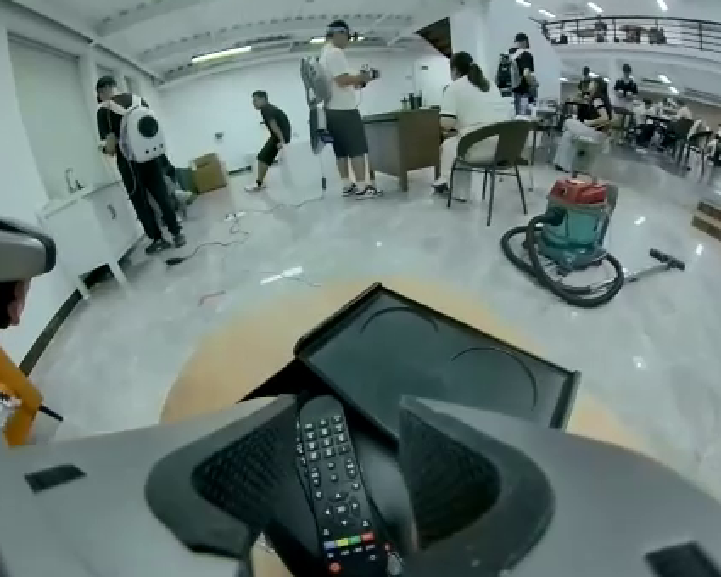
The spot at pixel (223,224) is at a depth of 92.0 in.
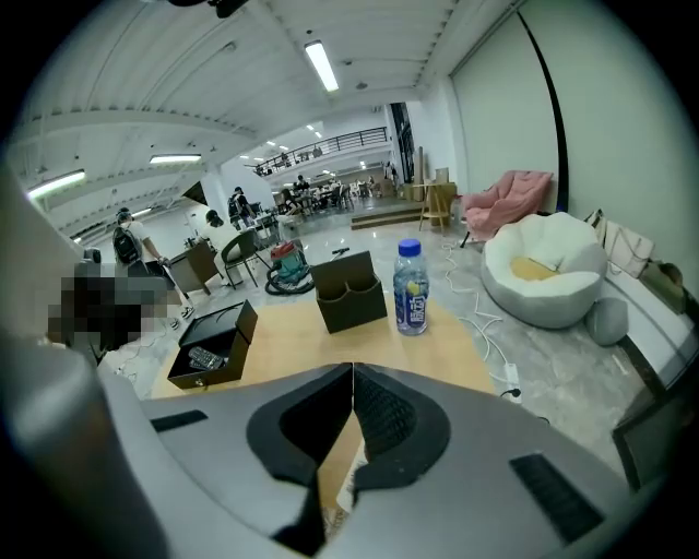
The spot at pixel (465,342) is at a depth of 11.7 in.
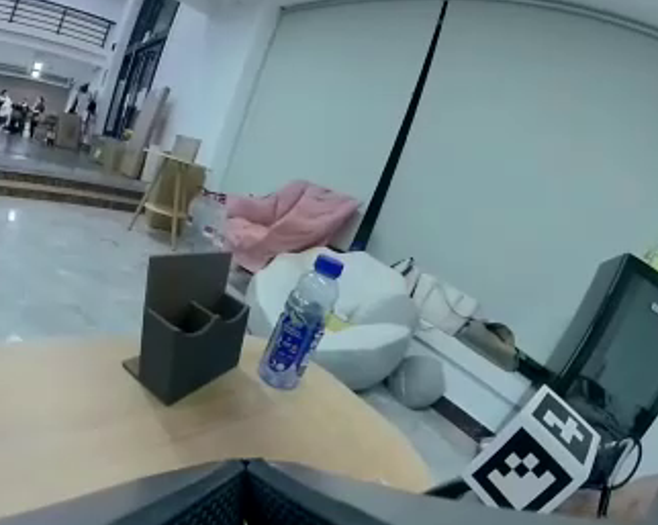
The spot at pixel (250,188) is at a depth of 115.0 in.
